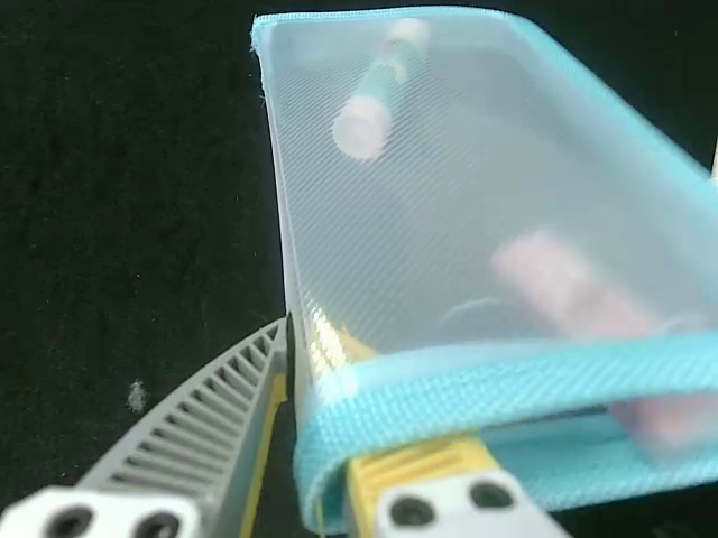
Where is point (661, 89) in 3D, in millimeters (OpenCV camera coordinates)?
(153, -85, 249)

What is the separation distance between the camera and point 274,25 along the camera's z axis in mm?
250

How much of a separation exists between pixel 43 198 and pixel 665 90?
299mm

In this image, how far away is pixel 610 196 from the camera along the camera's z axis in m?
0.203

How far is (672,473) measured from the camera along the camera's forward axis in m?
0.113

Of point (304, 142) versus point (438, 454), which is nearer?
point (438, 454)

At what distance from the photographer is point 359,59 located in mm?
236

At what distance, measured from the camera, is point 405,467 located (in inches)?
3.18

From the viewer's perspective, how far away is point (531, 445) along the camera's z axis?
0.117 metres

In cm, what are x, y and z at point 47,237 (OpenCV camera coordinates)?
(-13.4, -1.2, 22.9)

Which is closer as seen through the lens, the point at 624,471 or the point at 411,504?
the point at 411,504

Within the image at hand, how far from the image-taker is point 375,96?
22.7 centimetres

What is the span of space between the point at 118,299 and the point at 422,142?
5.90 inches

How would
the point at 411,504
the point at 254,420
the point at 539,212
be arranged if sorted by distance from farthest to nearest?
the point at 539,212 → the point at 254,420 → the point at 411,504

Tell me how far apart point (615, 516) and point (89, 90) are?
29.8 centimetres

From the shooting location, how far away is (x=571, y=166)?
0.215 metres
